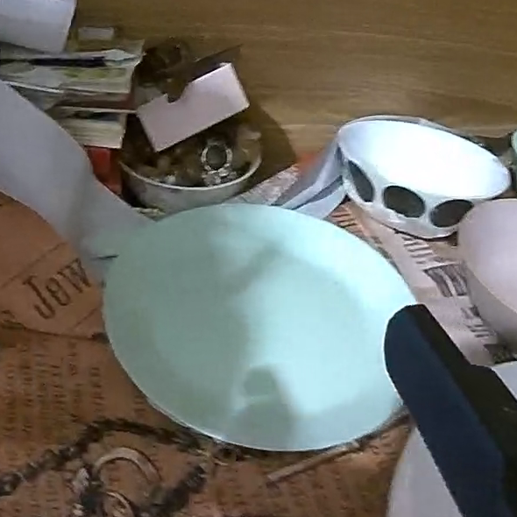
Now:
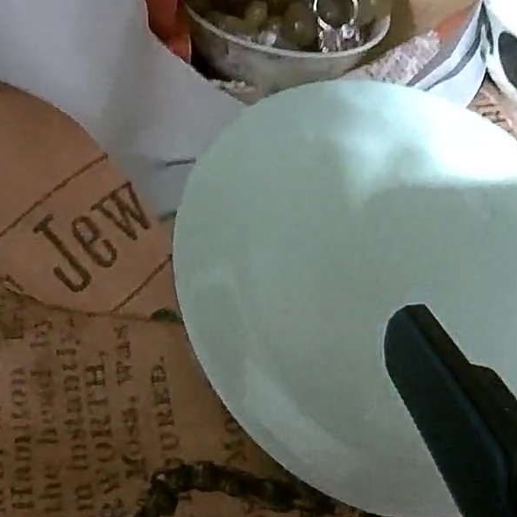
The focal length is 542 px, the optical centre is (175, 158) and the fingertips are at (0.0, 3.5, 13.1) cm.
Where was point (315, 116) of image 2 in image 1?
[203, 228]
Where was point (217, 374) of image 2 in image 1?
[133, 373]
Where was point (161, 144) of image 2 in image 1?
[99, 243]
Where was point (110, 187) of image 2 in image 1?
[67, 261]
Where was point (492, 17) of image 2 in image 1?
[343, 152]
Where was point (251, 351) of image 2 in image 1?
[156, 361]
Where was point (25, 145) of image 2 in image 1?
[20, 235]
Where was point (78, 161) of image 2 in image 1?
[49, 245]
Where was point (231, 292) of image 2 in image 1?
[139, 326]
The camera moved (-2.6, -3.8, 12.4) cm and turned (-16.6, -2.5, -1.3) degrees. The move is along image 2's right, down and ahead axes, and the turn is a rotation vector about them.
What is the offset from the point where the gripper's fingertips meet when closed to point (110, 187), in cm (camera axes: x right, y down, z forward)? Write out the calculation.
In image 1: (67, 261)
Lens distortion: small
With the camera's turn undone = (67, 261) rotated by (16.6, 2.5, 1.3) degrees = (92, 100)
Parallax in y = 100 - 187 = -87 px
Pixels from centre = 100 - 158 = -58 px
Depth = (focal length · move down - pixels from centre · move ahead) / parallax = (542 · (-3.8) - (-58) · 12.4) / (-87) = (-2059.6 - (-719.2)) / (-87) = -1340.4 / (-87) = 15.4 cm
Right of the camera = (x - centre x) · depth / focal length = (110 - 175) · 15.4 / 542 = -1.8 cm
Down from the camera = (y - centre y) · depth / focal length = (187 - 158) · 15.4 / 542 = 0.8 cm
Offset = (right, down, depth) - fingertips = (-1.8, 0.8, 15.4) - (0.0, 3.5, 13.1) = (-1.8, -2.7, 2.3) cm
Between the fingers? no
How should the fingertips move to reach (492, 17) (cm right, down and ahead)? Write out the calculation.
In image 1: (343, 152)
Lens distortion: too large to triangulate
Estimated depth ≈ 24.7 cm
Right of the camera ≈ 17.0 cm
Down from the camera ≈ -7.6 cm
Offset = (right, down, depth) - fingertips = (17.0, -7.6, 24.7) - (0.0, 3.5, 13.1) = (17.0, -11.1, 11.6) cm
Between the fingers? no
